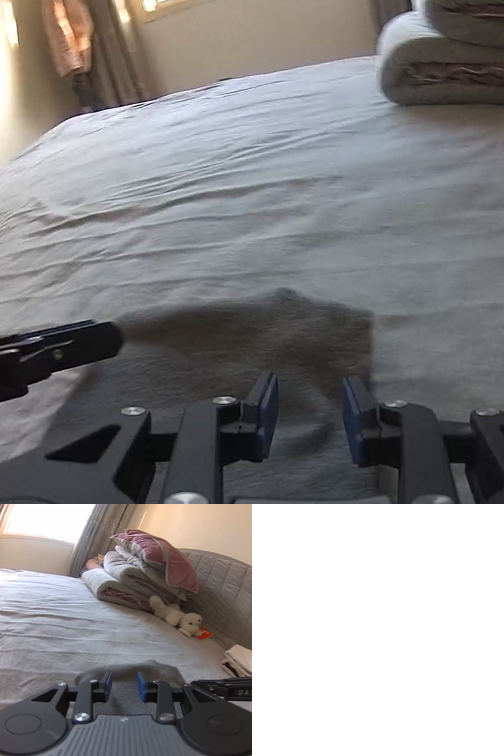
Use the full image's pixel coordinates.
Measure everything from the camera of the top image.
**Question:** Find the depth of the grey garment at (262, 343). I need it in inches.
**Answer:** 8.5 in

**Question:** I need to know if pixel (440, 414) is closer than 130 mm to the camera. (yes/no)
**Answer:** no

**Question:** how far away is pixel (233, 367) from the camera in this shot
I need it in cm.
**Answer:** 21.1 cm

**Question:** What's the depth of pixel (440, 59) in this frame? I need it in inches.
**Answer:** 24.4 in

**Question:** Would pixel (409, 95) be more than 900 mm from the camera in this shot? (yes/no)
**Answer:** no

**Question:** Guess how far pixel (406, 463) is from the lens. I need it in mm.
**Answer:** 62 mm

